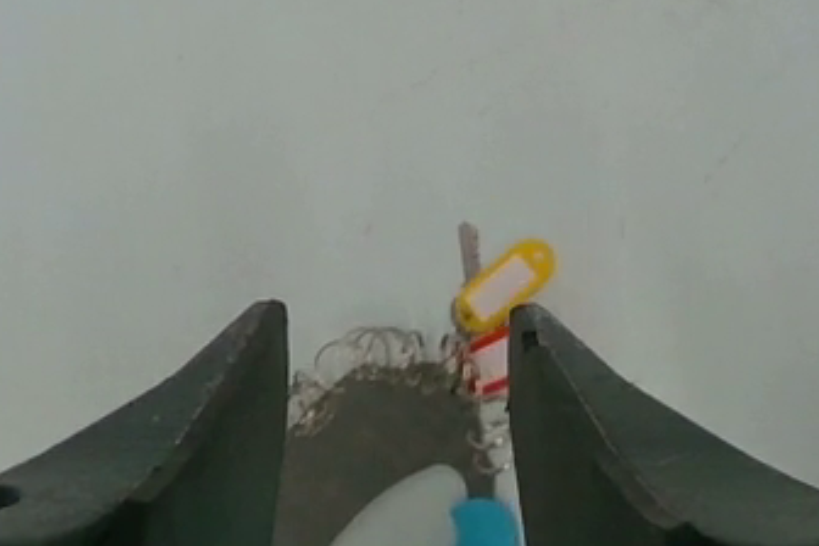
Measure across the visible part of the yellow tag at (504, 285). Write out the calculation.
Physical size: about 5.0 cm
Edge pixels: (461, 325), (547, 246)
Size in pixels = sqrt((547 - 461)^2 + (325 - 246)^2) = 117 px
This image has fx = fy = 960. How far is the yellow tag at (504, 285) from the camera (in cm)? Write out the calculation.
Depth = focal length * physical size / size in pixels = 960 * 5.0 / 117 = 41.0 cm
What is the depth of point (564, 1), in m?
0.457
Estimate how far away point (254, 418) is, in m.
0.114
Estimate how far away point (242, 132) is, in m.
0.510
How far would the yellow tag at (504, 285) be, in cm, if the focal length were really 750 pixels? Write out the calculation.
Depth = focal length * physical size / size in pixels = 750 * 5.0 / 117 = 32.1 cm
